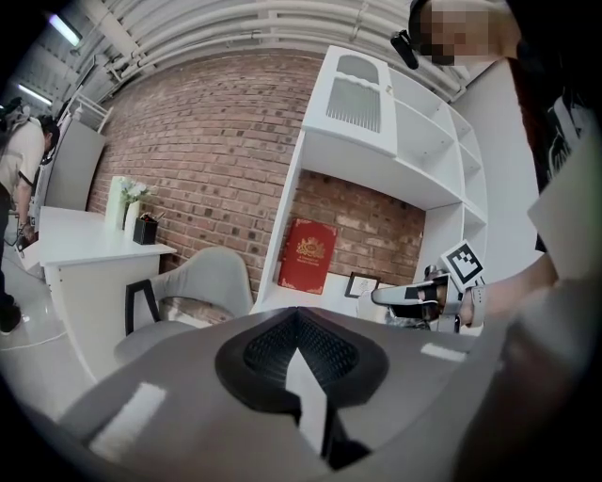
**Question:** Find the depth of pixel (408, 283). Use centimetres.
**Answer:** 70.0 cm

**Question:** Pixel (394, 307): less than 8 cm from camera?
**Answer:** no

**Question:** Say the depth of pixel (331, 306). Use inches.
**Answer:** 17.8 in

